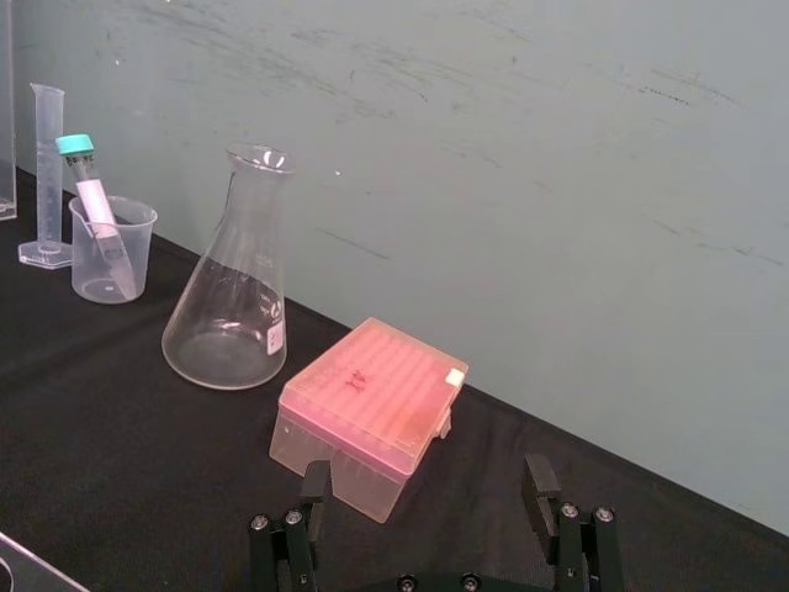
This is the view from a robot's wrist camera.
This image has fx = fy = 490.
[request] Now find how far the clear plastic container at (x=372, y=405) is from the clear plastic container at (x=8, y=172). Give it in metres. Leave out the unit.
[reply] 0.385
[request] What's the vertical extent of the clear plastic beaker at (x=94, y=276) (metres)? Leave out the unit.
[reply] 0.067
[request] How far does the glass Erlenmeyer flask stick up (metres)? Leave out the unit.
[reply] 0.153
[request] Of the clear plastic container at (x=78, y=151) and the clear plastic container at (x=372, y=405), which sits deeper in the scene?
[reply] clear plastic container at (x=78, y=151)
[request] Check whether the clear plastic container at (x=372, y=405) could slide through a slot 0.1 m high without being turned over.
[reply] yes
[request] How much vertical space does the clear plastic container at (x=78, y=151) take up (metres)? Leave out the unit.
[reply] 0.107
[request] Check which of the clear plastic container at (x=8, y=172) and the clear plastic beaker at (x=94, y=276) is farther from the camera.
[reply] clear plastic container
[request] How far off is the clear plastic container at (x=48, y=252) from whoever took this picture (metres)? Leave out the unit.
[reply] 0.390
